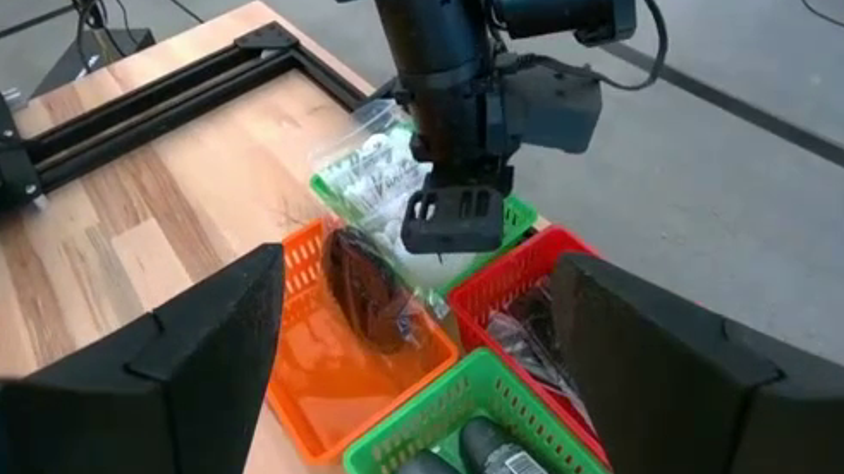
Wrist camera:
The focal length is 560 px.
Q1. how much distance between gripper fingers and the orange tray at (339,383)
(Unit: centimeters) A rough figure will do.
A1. 32 cm

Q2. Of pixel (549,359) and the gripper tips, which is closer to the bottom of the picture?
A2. pixel (549,359)

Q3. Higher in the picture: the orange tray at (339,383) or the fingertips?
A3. the fingertips

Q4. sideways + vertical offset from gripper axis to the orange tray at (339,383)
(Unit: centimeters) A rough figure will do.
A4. 3 cm to the left, 23 cm down

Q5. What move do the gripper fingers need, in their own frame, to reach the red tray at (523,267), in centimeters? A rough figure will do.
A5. 10 cm to the right, 15 cm down, 25 cm forward

